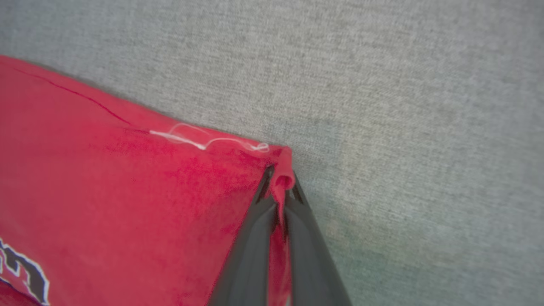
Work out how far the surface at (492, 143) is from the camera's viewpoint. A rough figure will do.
0.08 m
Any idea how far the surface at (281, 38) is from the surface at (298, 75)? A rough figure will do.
0.02 m
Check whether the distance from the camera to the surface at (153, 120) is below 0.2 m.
yes
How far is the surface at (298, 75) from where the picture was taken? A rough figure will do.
0.09 m
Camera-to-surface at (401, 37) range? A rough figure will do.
0.09 m
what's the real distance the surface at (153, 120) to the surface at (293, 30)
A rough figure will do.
0.08 m
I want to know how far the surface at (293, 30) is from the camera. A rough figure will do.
0.09 m
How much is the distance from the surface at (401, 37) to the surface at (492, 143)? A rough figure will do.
0.06 m
